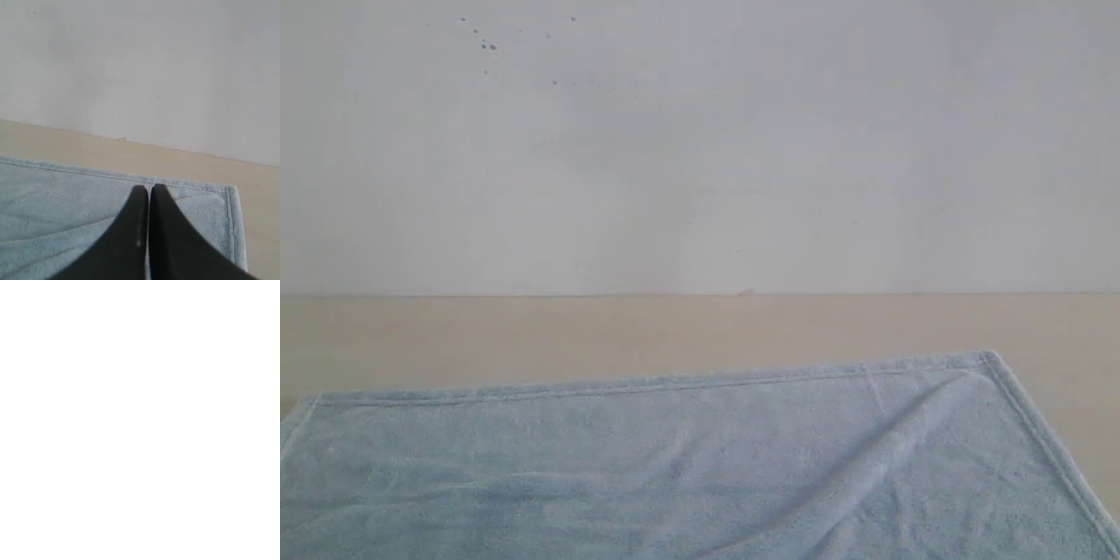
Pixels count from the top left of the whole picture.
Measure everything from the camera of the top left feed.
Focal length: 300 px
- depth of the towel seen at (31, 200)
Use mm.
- Roughly 508 mm.
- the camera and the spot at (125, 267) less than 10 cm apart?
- Yes
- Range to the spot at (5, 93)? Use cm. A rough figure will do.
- Roughly 78 cm.
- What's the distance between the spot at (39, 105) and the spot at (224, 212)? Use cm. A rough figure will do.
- About 51 cm, straight-line.
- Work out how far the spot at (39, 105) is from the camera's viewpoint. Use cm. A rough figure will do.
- The spot at (39, 105) sits about 77 cm away.
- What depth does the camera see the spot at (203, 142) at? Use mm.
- Around 694 mm.
